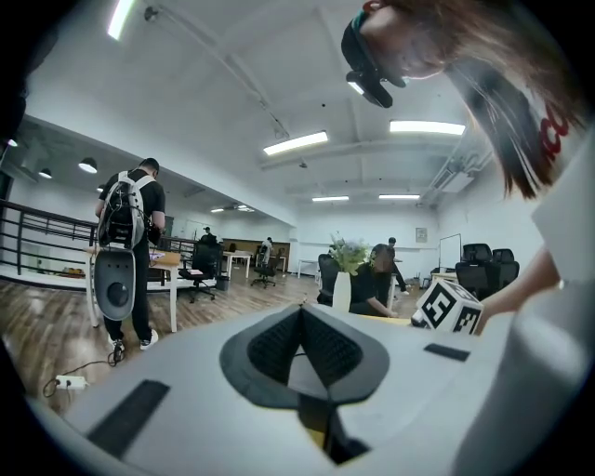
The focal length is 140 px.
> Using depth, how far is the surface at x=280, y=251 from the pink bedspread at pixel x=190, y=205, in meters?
not in frame
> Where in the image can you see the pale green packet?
not in frame
